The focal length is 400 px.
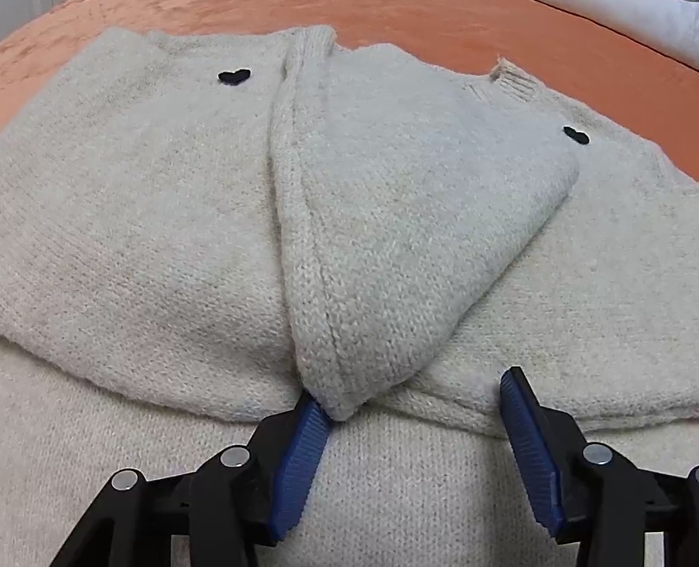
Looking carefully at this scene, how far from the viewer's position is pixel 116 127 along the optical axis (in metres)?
0.165

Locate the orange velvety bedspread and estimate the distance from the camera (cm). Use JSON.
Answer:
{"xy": [389, 3], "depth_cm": 37.4}

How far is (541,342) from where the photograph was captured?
0.413ft

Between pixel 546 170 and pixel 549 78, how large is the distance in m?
0.210

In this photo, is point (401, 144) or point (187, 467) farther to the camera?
point (401, 144)

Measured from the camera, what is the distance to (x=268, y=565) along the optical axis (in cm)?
8.6

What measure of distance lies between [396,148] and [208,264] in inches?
3.33

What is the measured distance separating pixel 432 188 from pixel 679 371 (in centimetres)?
12.6

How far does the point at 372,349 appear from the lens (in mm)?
106

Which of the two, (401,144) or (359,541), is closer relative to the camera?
(359,541)

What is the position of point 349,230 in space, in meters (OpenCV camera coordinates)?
(0.000, -0.016, 0.121)

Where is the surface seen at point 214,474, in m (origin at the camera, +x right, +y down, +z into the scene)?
(-0.030, 0.041, 0.075)

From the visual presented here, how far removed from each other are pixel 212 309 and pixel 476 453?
0.090 m

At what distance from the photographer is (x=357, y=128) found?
0.161m

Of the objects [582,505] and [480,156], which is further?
[480,156]

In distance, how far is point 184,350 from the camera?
0.113m

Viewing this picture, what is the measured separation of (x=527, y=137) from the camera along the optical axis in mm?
185

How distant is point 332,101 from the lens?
179mm
